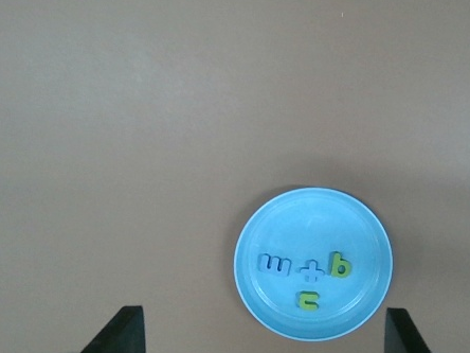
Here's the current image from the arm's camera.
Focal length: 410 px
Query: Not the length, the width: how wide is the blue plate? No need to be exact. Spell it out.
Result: twenty centimetres
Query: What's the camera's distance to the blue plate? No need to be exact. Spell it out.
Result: fifty-four centimetres
